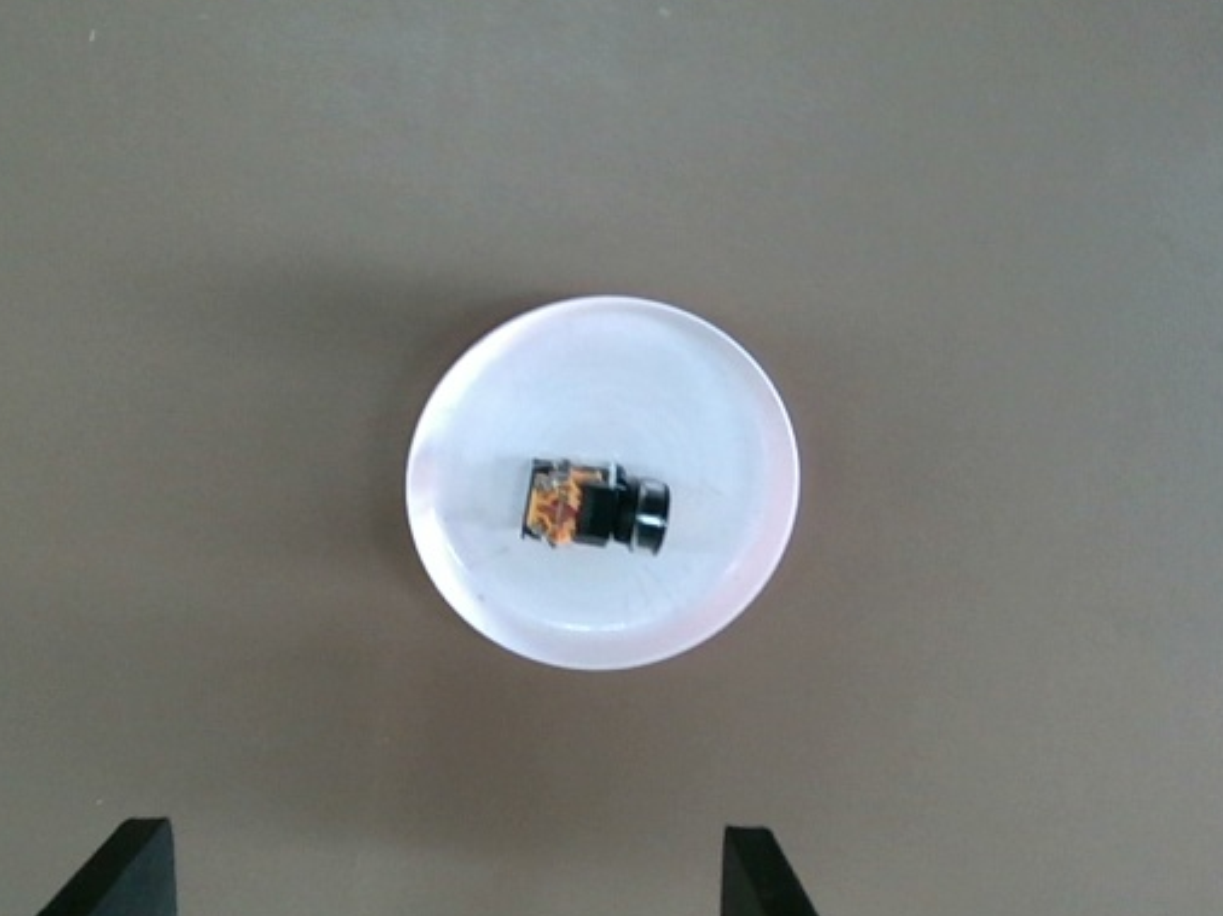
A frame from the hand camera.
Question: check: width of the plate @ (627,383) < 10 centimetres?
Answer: No

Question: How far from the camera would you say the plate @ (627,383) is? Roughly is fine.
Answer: 44 centimetres

